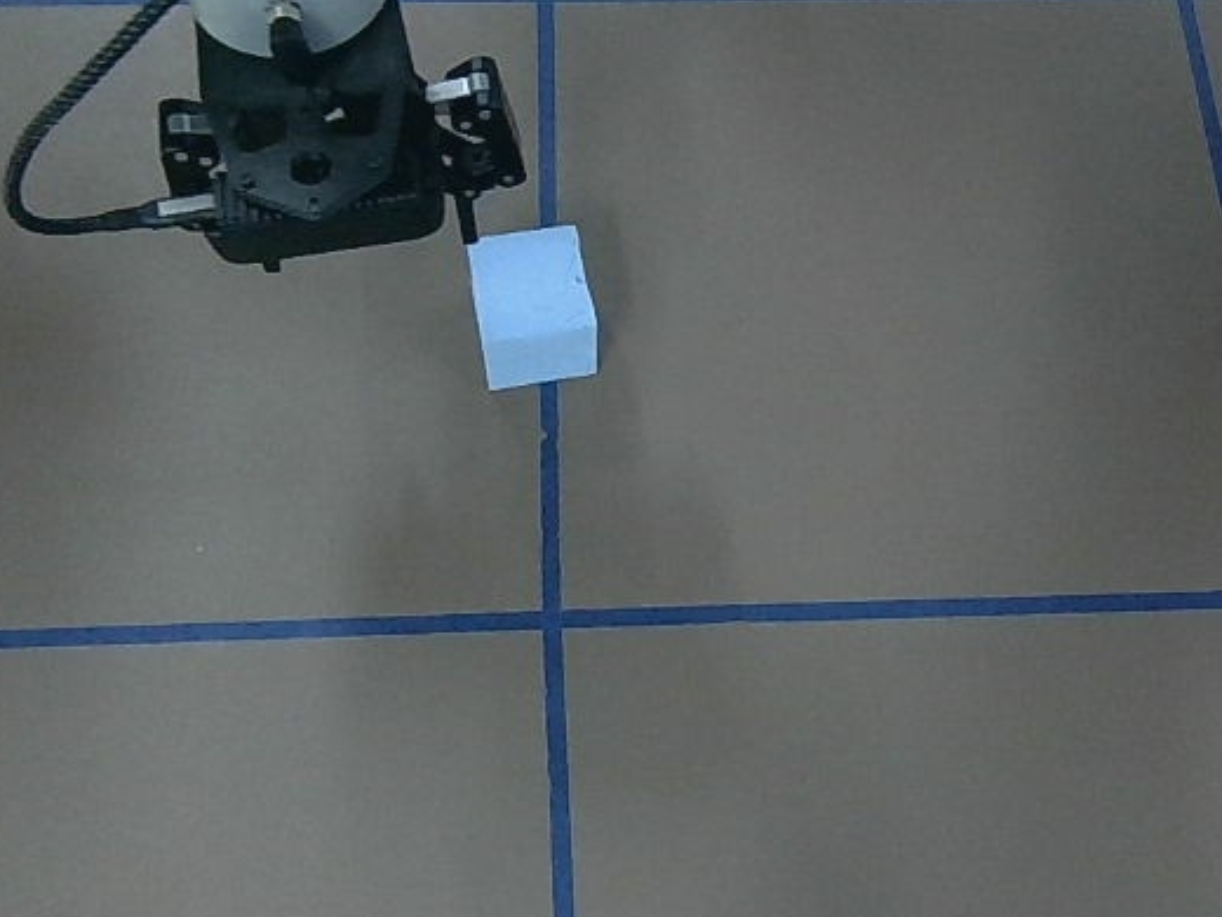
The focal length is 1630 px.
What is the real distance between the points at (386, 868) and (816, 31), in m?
0.55
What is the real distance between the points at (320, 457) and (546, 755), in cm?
20.1
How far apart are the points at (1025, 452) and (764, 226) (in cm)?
19.6
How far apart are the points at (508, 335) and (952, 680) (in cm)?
29.0
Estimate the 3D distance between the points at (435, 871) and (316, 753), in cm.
8.4
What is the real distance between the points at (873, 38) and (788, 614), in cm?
37.7
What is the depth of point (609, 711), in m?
0.82
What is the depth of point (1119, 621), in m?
0.85
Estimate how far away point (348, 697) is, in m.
0.81
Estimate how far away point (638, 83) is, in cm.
97.3
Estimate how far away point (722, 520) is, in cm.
85.8
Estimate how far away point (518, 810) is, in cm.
79.4
